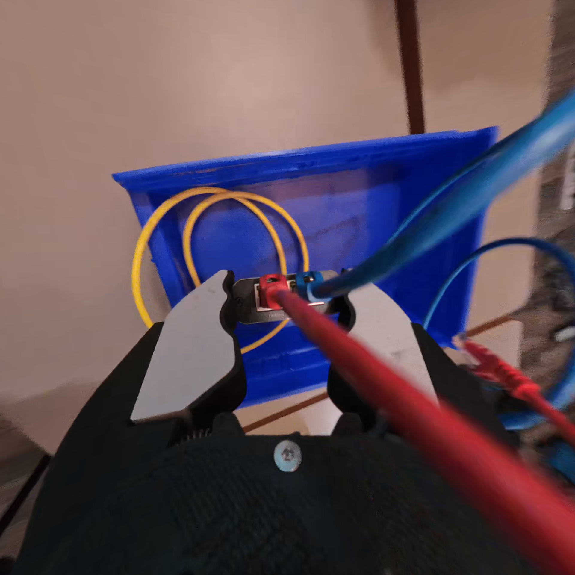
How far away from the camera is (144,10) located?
7.75 inches

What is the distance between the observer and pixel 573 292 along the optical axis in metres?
1.456

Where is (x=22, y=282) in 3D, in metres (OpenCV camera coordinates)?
(-0.275, -0.005, 0.251)

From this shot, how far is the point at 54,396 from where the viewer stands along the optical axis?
30.4cm

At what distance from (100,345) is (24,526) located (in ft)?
6.393

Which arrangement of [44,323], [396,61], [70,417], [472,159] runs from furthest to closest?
[70,417]
[44,323]
[396,61]
[472,159]

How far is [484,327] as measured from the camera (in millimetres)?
417

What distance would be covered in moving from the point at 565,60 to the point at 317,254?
1.546 metres

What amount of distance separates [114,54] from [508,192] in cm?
46.4

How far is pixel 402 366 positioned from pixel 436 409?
0.100ft

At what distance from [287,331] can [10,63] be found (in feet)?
1.149

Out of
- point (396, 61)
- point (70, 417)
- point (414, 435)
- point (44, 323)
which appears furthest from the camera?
point (70, 417)

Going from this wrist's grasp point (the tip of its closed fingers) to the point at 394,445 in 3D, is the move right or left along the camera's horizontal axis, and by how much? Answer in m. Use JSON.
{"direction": "right", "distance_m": 0.023}

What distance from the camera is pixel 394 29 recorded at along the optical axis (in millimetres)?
235

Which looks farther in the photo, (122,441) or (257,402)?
(257,402)

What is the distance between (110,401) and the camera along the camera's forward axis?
0.064 m

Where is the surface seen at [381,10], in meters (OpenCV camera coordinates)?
(0.089, -0.261, 0.228)

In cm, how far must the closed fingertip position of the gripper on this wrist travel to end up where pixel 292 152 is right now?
8.6

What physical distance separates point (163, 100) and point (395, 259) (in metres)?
0.268

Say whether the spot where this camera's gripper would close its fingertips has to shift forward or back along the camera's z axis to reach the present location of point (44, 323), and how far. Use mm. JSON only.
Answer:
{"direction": "forward", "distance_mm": 126}

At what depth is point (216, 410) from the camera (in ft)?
0.224

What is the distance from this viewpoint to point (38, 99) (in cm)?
20.4

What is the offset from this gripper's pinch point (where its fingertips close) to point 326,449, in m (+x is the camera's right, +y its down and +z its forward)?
(0.008, 0.042, -0.094)

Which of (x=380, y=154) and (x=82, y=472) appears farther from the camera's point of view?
(x=380, y=154)

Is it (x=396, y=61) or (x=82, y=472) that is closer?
(x=82, y=472)

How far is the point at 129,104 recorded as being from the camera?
0.216 m

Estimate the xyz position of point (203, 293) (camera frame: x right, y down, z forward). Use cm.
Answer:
(-3.7, 0.3, 10.5)
